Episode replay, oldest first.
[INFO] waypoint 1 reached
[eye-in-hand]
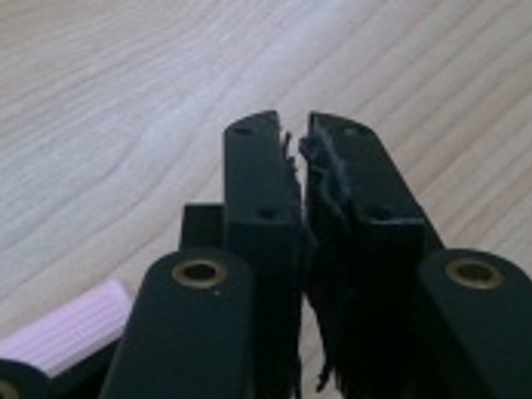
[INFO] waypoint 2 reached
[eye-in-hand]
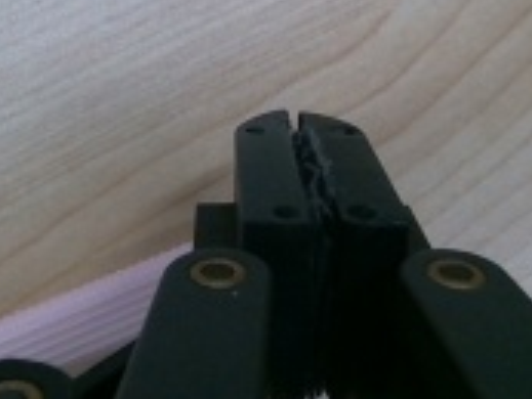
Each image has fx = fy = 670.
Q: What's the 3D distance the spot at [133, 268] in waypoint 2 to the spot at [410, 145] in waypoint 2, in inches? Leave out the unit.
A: 2.3
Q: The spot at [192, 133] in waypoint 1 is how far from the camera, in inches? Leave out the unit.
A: 6.5
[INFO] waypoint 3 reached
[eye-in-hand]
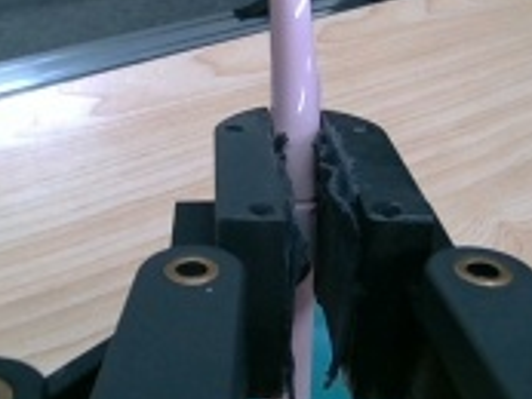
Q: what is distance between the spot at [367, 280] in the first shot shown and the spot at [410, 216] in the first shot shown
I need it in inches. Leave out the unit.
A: 0.4
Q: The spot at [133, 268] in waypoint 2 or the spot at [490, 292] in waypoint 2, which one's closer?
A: spot at [490, 292] in waypoint 2
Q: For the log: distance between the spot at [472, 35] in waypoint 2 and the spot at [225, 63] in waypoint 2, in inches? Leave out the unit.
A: 2.0
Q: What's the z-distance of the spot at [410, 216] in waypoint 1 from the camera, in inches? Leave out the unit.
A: 3.1
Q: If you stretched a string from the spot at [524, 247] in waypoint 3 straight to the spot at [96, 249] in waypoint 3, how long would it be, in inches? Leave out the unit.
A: 8.3
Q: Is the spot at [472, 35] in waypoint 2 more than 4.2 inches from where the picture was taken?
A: Yes
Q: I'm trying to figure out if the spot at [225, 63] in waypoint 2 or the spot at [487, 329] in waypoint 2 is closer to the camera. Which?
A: spot at [487, 329] in waypoint 2
